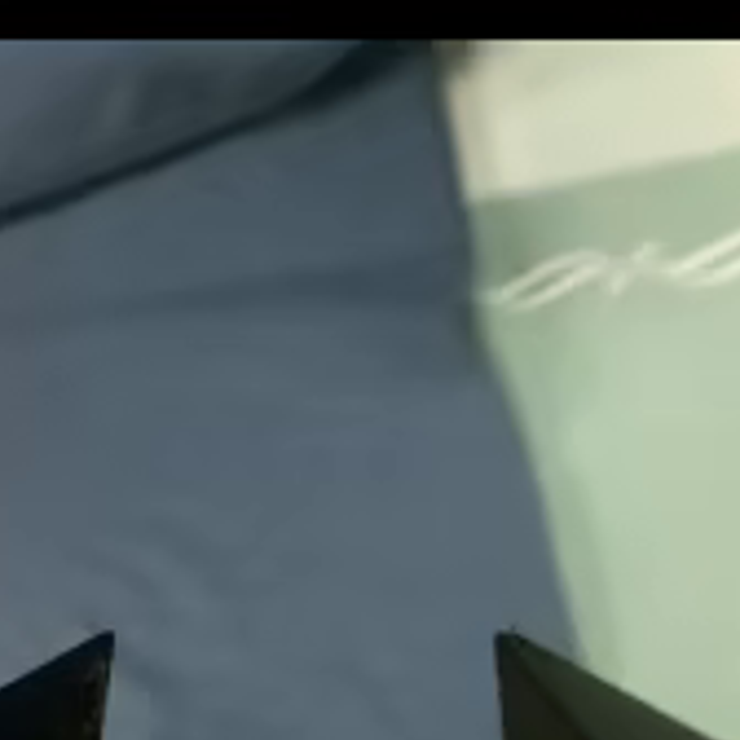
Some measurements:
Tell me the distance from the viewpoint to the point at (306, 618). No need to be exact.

27 cm

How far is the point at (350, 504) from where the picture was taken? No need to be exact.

25 cm

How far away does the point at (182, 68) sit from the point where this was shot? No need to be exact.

23 cm

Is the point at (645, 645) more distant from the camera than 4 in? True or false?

true

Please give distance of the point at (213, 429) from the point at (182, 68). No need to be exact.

9 cm

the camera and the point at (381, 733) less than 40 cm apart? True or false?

true

